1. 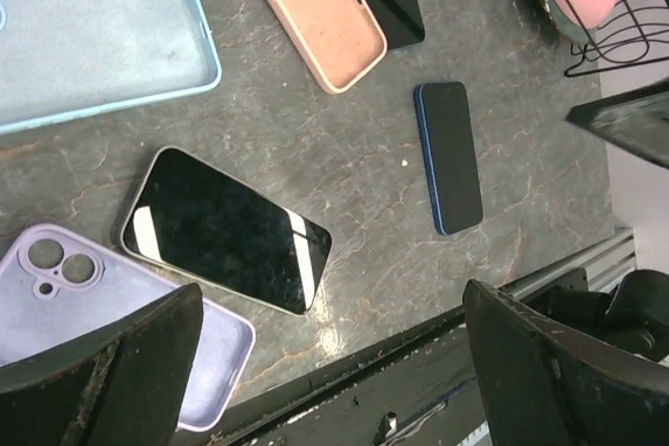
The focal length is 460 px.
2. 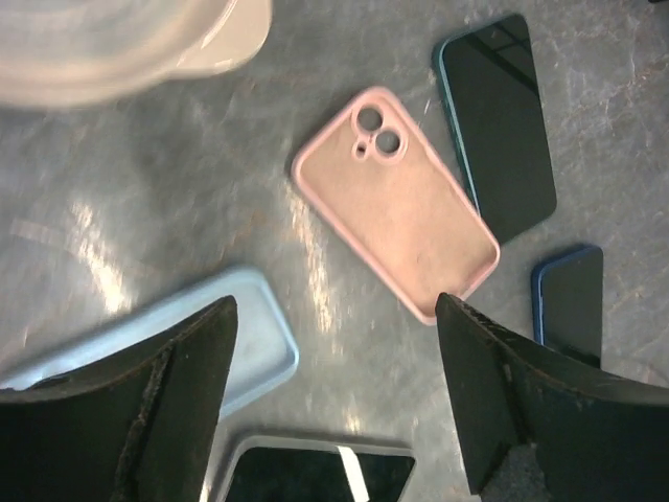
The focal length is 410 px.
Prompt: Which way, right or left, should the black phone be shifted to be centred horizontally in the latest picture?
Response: left

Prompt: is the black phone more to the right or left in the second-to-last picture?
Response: left

